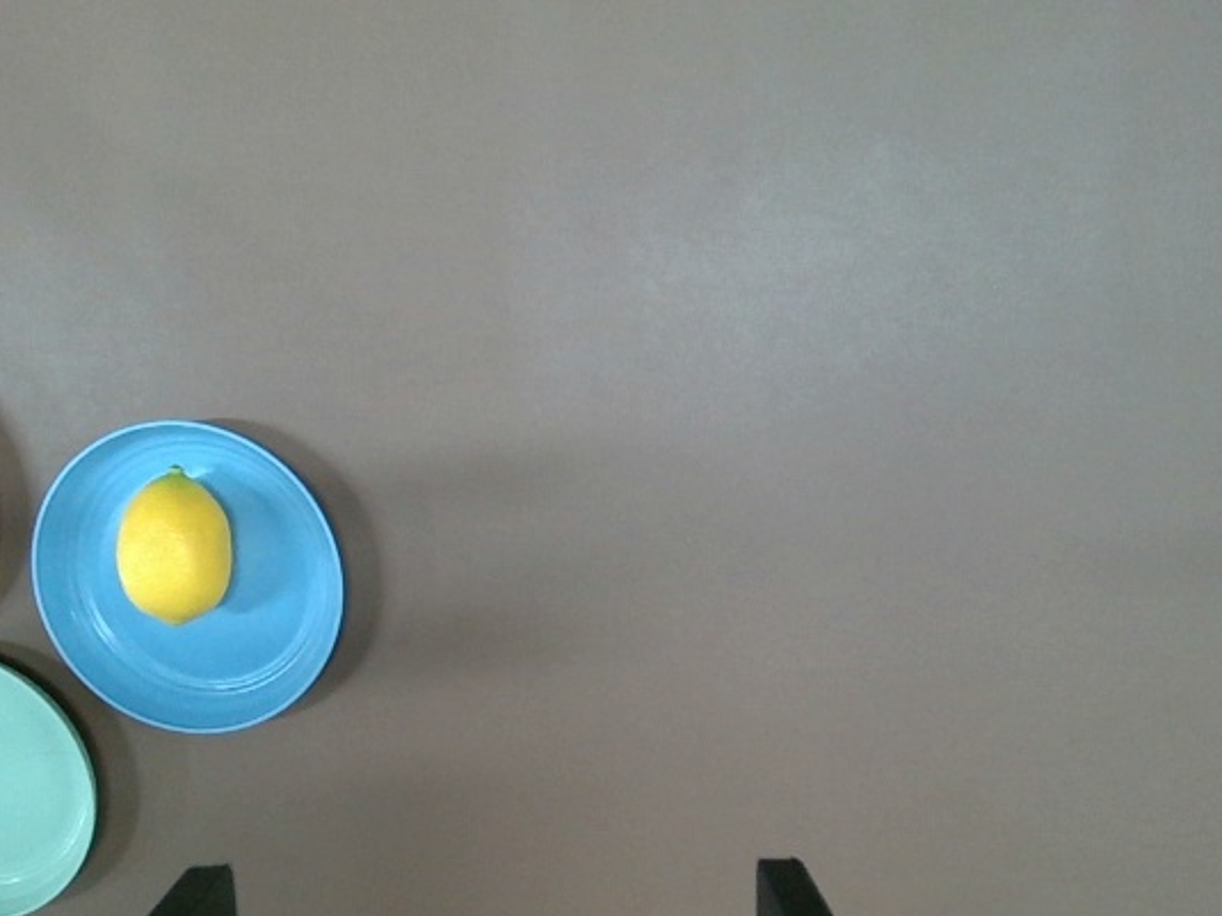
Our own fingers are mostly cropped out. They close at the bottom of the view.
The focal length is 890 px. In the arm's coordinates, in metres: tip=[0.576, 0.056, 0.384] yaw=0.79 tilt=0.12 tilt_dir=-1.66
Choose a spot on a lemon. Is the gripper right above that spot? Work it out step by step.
Lemon: pixel (174, 542)
Going straight down, the gripper lands at: (594, 527)
Error right in the image: about -0.233 m
Error up in the image: about 0.002 m
Image right, in the arm's axes = (cos(yaw), sin(yaw)) = (cos(0.79), sin(0.79)) = (0.704, 0.710)
Image up, in the arm's axes = (-sin(yaw), cos(yaw)) = (-0.710, 0.704)
Move = error right * image right + error up * image up = -0.233 * (0.704, 0.710) + 0.002 * (-0.710, 0.704) = (-0.165, -0.164) m
New position = tip + move = (0.576, 0.056) + (-0.165, -0.164) = (0.411, -0.108) m
Length of the move = sqrt((-0.165)^2 + (-0.164)^2) = 0.233 m
Lined up (within 0.02 m)? 0.233 >= 0.02, so no
